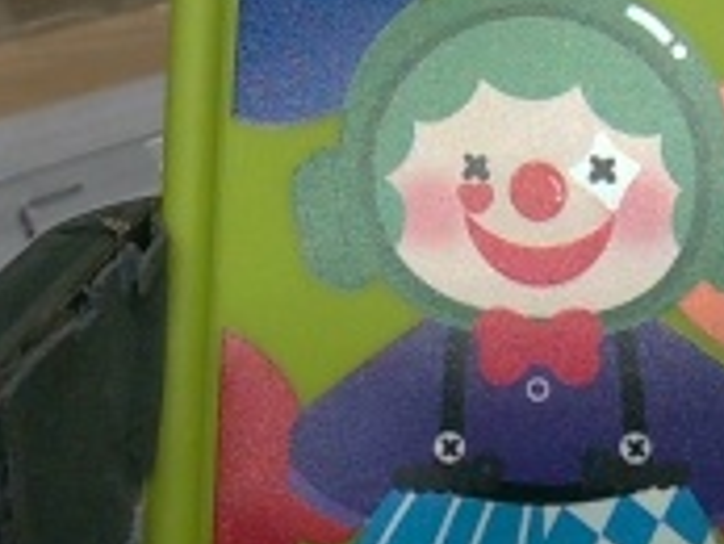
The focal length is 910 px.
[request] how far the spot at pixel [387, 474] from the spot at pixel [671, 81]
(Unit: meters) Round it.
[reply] Roughly 0.05 meters.
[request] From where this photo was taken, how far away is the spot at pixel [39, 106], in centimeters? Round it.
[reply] Its depth is about 35 centimeters.
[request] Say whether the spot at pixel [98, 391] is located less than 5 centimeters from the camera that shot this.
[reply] no
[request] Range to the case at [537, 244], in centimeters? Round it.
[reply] It's about 8 centimeters away.
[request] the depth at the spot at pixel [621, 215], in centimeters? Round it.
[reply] The camera is 8 centimeters from the spot at pixel [621, 215].
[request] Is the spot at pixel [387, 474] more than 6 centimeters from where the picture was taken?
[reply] yes
